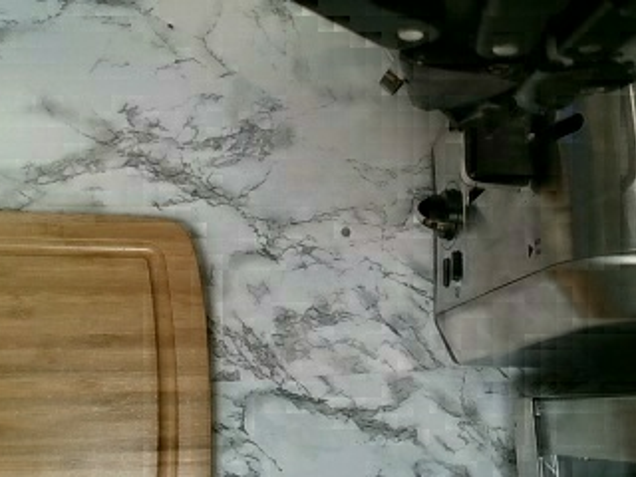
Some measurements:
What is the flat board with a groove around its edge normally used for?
Cutting food on
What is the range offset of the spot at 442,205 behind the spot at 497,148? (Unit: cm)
8.9 cm
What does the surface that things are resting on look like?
It is a pale surface with a grey-veined marble pattern.
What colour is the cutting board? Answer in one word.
Brown
